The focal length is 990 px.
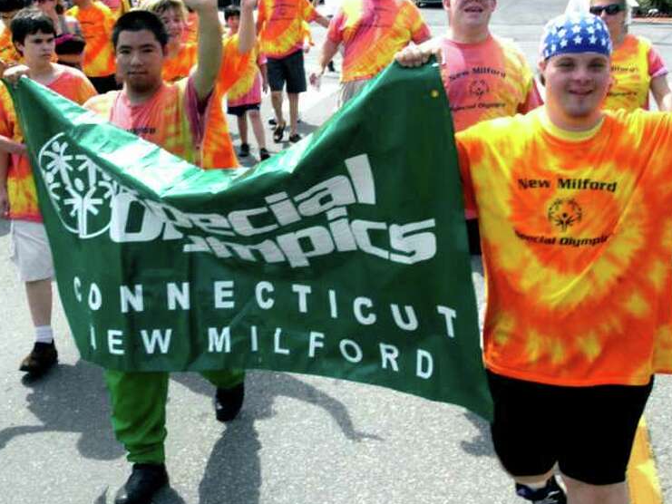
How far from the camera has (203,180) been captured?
11.3ft

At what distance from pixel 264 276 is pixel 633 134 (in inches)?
52.5

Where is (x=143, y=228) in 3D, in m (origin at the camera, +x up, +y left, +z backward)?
(0.09, 0.71, -3.65)

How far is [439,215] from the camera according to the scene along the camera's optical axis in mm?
2990

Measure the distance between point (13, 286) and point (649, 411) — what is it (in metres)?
4.50

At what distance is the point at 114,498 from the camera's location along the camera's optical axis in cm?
402

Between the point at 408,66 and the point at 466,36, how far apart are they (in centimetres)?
228

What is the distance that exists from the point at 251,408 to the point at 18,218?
1674mm

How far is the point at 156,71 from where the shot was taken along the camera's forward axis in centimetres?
416

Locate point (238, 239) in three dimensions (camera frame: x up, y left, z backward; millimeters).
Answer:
(42, 337, -3398)

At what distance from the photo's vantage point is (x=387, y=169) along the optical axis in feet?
9.93

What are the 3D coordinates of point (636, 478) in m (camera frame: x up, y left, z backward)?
(-0.91, -1.20, -3.93)

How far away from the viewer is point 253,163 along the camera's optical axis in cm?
1042

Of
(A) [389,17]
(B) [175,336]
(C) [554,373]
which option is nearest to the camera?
(C) [554,373]

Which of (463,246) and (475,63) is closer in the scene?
(463,246)

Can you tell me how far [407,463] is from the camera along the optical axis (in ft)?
13.6

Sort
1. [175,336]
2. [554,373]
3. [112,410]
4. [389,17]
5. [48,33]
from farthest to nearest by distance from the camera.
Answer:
[389,17], [48,33], [112,410], [175,336], [554,373]

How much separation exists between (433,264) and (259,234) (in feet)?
2.08

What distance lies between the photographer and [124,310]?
12.2 feet

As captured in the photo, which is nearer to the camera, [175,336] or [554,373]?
[554,373]

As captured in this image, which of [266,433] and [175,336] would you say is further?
[266,433]

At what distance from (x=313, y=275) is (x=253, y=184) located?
14.2 inches

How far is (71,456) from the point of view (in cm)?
445
